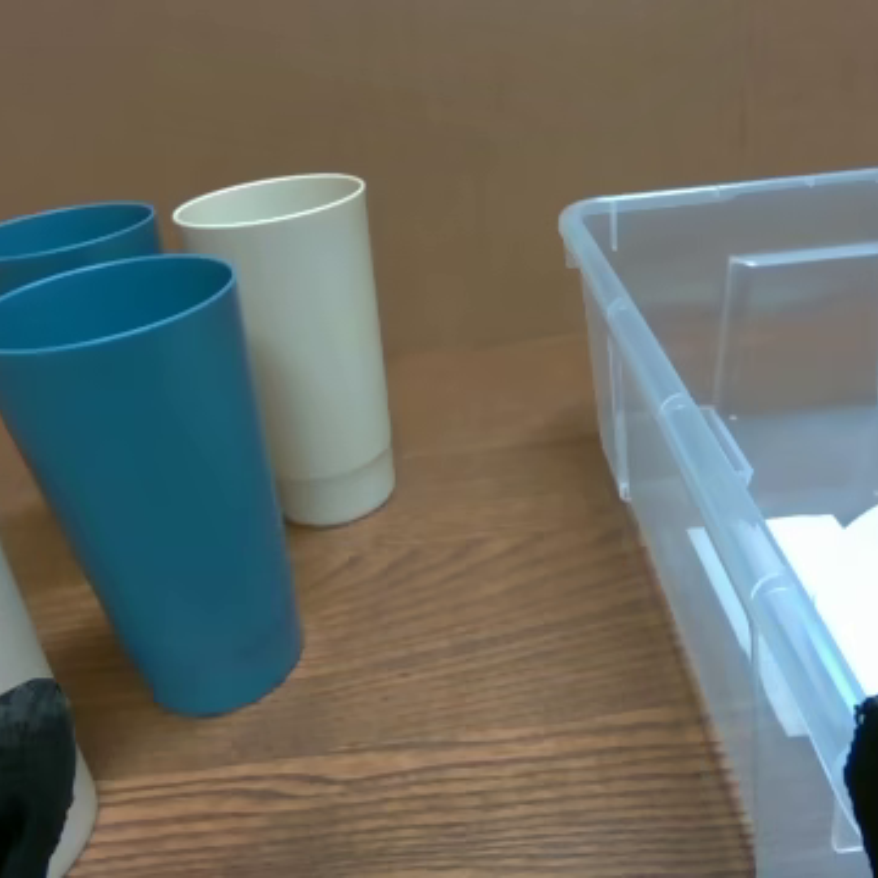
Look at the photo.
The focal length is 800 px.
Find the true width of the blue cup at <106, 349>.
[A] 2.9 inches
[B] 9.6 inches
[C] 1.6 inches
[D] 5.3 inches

[A]

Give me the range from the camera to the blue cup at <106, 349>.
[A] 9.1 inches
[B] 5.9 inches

[A]

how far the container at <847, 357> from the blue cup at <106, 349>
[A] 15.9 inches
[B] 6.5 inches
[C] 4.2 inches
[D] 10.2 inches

[A]

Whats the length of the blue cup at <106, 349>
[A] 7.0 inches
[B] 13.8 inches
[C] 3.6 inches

[A]

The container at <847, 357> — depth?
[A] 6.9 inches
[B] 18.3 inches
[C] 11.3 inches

[B]

